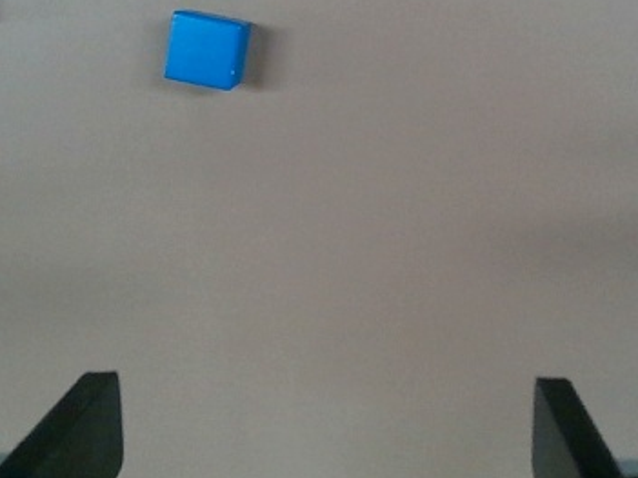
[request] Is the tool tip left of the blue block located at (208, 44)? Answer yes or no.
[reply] no
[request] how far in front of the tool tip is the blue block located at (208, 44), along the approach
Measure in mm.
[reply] 351 millimeters
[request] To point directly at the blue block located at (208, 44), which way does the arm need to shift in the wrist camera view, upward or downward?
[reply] up
